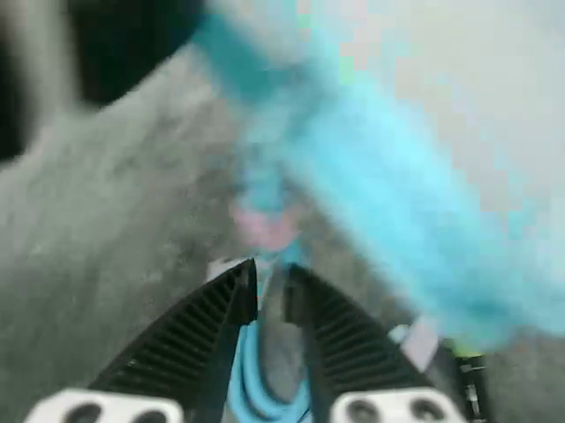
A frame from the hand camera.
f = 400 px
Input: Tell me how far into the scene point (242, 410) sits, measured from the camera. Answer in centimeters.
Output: 16.5 cm
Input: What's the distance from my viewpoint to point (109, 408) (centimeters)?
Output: 7.0 cm
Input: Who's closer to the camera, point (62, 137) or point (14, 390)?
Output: point (14, 390)
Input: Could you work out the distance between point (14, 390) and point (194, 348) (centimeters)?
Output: 12.7 cm
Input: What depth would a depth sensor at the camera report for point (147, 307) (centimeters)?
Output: 17.5 cm
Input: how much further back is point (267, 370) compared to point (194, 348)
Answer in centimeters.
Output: 7.9 cm
